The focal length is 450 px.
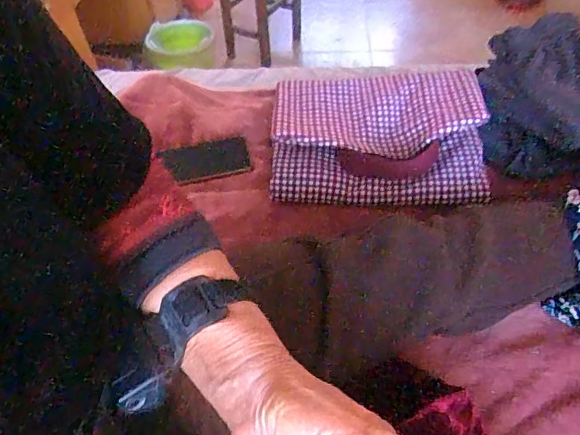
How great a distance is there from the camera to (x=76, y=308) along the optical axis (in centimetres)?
28.4

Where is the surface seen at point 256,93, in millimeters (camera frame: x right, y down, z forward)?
(-65, -241, 875)

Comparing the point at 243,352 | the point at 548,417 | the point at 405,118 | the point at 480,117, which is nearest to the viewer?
the point at 243,352

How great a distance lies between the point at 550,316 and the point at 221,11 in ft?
6.82

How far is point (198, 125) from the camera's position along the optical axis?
2.641 ft

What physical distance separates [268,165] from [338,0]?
1.90 meters

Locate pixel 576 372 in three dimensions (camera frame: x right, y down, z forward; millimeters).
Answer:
(318, 173, 500)

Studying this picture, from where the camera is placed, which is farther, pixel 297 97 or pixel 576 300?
pixel 297 97

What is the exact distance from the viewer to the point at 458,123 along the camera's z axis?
0.65m

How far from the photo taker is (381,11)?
222.2 cm

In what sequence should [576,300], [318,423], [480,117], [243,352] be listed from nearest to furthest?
[318,423] < [243,352] < [576,300] < [480,117]

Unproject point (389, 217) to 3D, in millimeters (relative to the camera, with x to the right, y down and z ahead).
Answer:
(140, 0, 636)

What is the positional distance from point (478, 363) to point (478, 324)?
0.04m

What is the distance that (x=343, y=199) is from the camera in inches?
26.46

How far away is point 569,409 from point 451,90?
1.482ft

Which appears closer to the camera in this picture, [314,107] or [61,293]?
[61,293]

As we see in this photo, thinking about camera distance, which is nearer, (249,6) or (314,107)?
(314,107)

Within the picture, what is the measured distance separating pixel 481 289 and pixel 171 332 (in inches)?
15.65

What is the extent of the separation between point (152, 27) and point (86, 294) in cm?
178.7

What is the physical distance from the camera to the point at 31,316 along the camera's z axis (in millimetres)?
271

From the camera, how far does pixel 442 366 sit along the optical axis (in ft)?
1.69

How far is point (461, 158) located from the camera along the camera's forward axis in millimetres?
657

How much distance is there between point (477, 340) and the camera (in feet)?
1.72
